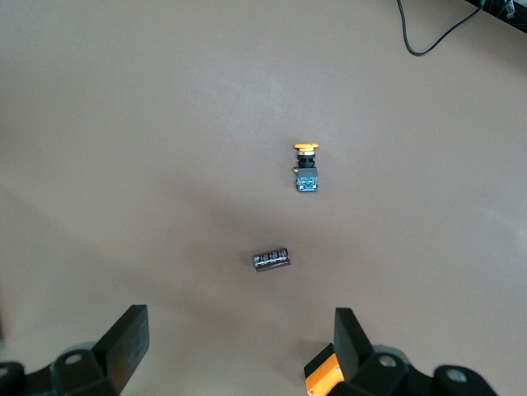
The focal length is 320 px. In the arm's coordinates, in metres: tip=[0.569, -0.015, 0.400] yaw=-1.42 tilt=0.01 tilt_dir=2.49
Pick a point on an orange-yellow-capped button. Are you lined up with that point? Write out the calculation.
Orange-yellow-capped button: pixel (306, 170)
Where the gripper would land: (259, 204)
Offset right in the image ≈ 0.079 m
Offset up in the image ≈ 0.060 m
Image right, in the arm's axes = (cos(yaw), sin(yaw)) = (cos(-1.42), sin(-1.42)) = (0.150, -0.989)
Image up, in the arm's axes = (-sin(yaw), cos(yaw)) = (0.989, 0.150)
Move = offset right * image right + offset up * image up = 0.079 * (0.150, -0.989) + 0.060 * (0.989, 0.150) = (0.071, -0.069) m
Goal = tip + move = (0.569, -0.015) + (0.071, -0.069) = (0.640, -0.084) m
Distance to move = sqrt(0.071^2 + (-0.069)^2) = 0.099 m
Lined up (within 0.02 m)? 0.099 >= 0.02, so no
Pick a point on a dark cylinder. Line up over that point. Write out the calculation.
Dark cylinder: pixel (272, 259)
Where the gripper would land: (259, 204)
Offset right in the image ≈ 0.020 m
Offset up in the image ≈ -0.094 m
Image right, in the arm's axes = (cos(yaw), sin(yaw)) = (cos(-1.42), sin(-1.42)) = (0.150, -0.989)
Image up, in the arm's axes = (-sin(yaw), cos(yaw)) = (0.989, 0.150)
Move = offset right * image right + offset up * image up = 0.020 * (0.150, -0.989) + (-0.094) * (0.989, 0.150) = (-0.090, -0.034) m
Goal = tip + move = (0.569, -0.015) + (-0.090, -0.034) = (0.479, -0.049) m
Distance to move = sqrt((-0.090)^2 + (-0.034)^2) = 0.096 m
Already lined up (within 0.02 m)? 0.096 >= 0.02, so no
